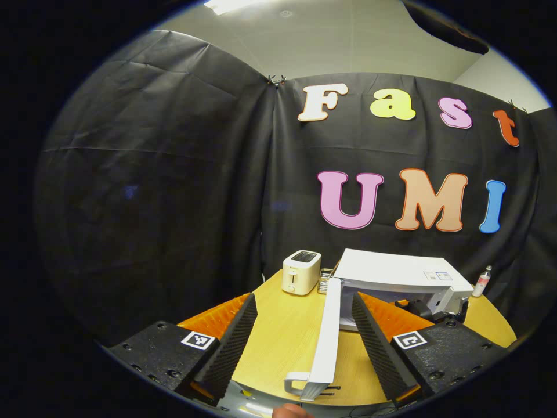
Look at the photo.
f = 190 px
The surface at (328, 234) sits 86.9 centimeters from the camera.
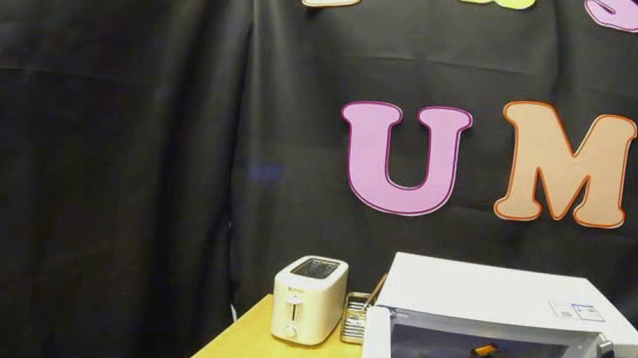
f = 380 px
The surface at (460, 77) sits 80.1 centimeters from the camera.
